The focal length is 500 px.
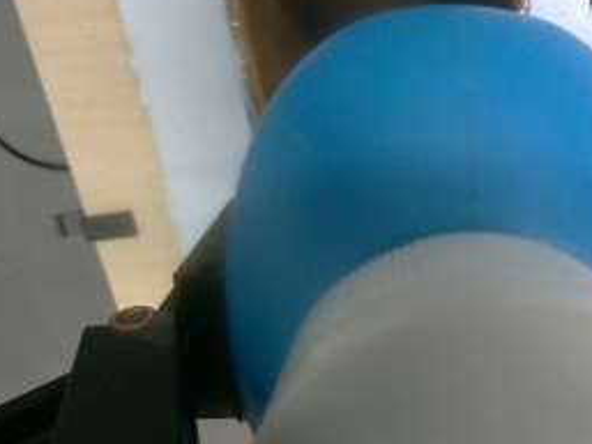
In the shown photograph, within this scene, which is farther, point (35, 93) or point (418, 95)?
point (35, 93)

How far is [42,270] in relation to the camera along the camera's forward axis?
4.141 feet

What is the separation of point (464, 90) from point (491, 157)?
0.013 meters

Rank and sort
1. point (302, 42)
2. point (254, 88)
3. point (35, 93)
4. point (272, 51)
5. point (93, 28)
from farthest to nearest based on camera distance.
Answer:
point (35, 93) > point (93, 28) > point (302, 42) > point (272, 51) > point (254, 88)

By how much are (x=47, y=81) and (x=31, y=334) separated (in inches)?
43.86

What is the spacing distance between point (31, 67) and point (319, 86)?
1.172 m

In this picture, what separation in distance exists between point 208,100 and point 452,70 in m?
0.299

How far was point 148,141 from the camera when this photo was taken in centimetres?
39.2

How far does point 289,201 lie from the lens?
0.282ft

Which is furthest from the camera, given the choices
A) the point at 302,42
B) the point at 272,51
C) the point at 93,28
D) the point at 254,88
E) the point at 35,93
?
the point at 35,93

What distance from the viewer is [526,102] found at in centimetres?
7.8

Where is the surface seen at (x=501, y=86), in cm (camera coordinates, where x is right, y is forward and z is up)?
(3.4, 7.9, 2.3)

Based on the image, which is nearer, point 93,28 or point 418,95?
point 418,95

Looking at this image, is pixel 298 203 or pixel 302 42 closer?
pixel 298 203

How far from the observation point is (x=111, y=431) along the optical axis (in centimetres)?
7.0

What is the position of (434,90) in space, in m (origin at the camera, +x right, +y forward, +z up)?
(0.023, 0.080, 0.022)

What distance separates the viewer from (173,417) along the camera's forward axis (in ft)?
0.233

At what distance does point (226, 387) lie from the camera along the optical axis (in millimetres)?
99

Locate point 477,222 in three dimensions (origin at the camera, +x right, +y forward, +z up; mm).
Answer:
(28, 75, 0)

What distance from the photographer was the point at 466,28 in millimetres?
86

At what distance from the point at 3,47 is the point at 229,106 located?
0.952 metres

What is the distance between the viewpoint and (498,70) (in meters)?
0.081

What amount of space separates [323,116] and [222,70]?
285mm
